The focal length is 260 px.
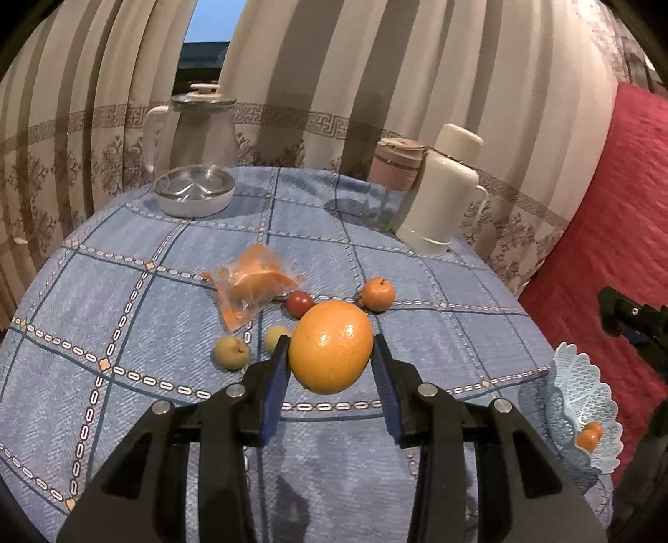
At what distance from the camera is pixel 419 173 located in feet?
1.387

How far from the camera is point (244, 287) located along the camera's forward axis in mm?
230

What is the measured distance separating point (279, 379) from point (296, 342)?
0.019 metres

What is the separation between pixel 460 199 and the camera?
0.410m

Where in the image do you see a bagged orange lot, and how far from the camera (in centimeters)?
(251, 282), 23.2 centimeters

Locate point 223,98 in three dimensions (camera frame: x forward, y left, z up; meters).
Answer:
(0.294, 0.161, 0.267)

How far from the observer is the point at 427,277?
38.2cm

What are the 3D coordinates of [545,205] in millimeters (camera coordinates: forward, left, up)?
(696, -818, 267)

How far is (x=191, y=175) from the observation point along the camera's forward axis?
1.256 ft

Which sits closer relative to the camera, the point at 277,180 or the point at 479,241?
the point at 277,180

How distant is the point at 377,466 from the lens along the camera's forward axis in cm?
15.3

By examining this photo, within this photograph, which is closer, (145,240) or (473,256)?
(145,240)

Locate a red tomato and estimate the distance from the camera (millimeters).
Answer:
(299, 303), 253 millimeters

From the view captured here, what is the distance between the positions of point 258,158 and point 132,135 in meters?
0.326

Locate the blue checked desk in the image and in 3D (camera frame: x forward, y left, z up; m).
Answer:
[125,318], at (0.184, 0.194, -0.040)

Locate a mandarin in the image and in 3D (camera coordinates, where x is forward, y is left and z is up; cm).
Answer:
(378, 293), at (28.5, -5.4, -2.0)

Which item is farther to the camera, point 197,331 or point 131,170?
point 131,170

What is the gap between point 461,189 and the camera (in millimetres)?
398

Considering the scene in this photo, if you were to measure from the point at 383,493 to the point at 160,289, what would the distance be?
10.84 inches

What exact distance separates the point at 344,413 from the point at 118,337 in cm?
21.1

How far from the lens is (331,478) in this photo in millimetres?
140
